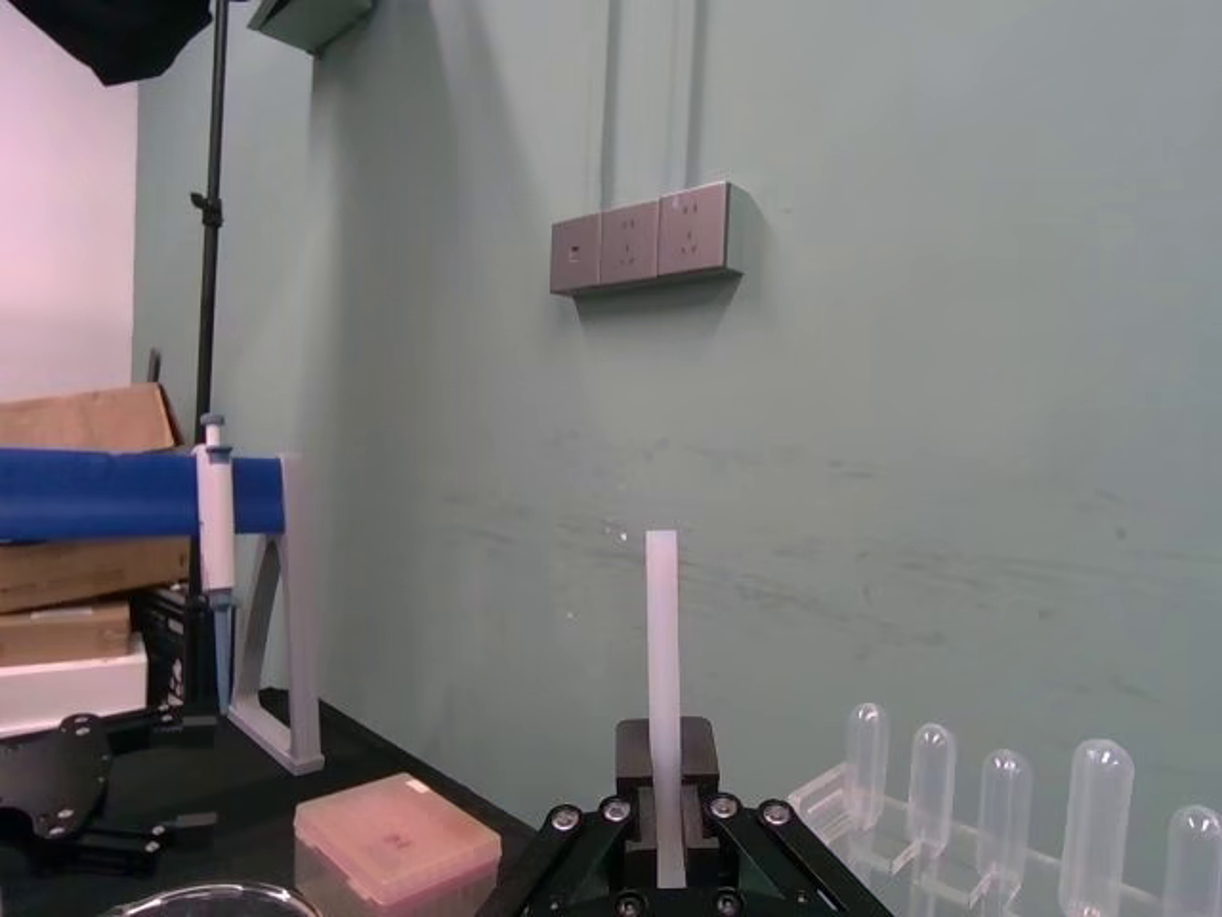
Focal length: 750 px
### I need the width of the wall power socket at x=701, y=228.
8.6 cm

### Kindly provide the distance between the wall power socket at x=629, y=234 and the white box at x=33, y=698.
150.4 cm

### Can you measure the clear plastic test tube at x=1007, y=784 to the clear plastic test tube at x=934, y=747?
2.4 cm

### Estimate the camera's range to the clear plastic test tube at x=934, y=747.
23.8 cm

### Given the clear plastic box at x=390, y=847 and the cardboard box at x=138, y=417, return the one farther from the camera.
the cardboard box

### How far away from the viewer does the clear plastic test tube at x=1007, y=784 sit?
21.9 cm

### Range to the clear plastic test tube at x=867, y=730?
25.4 cm

